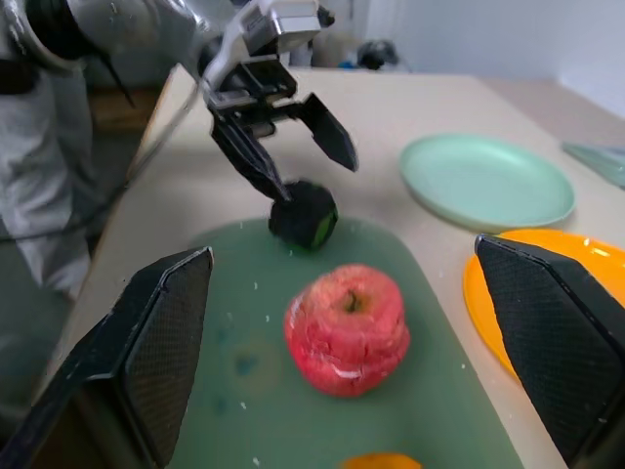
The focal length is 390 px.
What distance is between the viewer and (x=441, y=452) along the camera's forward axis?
0.22 m

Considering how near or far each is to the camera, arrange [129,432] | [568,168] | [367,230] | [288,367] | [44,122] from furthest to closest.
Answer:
[44,122] → [568,168] → [367,230] → [288,367] → [129,432]

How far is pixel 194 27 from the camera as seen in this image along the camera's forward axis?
0.904 ft

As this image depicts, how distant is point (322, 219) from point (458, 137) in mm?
300

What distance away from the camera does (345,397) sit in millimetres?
246

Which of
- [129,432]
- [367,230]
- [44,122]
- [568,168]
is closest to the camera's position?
[129,432]

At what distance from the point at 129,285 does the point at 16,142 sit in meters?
1.06

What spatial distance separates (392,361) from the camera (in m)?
0.22

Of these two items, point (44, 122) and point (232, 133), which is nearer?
point (232, 133)

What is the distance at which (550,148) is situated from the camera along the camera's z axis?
551 mm

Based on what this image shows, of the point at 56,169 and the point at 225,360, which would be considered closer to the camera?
the point at 225,360

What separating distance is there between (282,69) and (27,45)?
0.19 metres

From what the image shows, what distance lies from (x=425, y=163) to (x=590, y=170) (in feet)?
0.73

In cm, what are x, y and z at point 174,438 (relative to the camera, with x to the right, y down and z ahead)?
(-2.5, 3.8, 7.0)

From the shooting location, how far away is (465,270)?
1.106ft

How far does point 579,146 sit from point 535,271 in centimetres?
60.5

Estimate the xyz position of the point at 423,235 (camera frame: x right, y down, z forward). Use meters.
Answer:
(0.113, 0.003, 0.381)

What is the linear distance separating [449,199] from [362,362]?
0.27 metres

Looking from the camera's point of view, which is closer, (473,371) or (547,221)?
(473,371)

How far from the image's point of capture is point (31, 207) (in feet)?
3.12

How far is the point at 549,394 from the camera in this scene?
0.237ft

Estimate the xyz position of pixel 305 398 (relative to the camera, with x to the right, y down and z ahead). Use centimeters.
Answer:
(-0.2, 10.4, 24.3)

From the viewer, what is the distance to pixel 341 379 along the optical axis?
22.1cm
